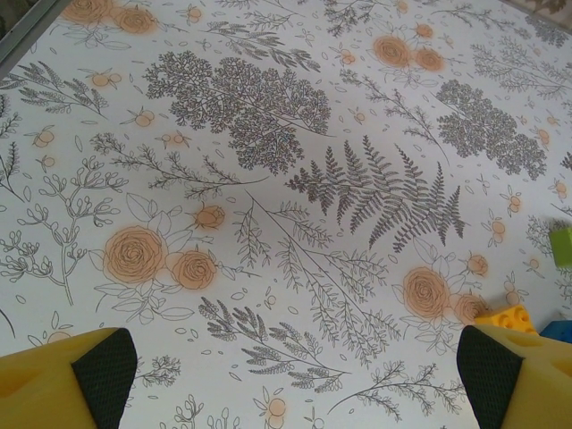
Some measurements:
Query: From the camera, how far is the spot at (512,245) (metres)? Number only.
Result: 0.304
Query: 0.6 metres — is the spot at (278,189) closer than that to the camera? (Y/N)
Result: Y
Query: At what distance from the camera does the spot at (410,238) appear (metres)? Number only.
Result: 0.284
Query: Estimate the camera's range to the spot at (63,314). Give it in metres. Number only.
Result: 0.214
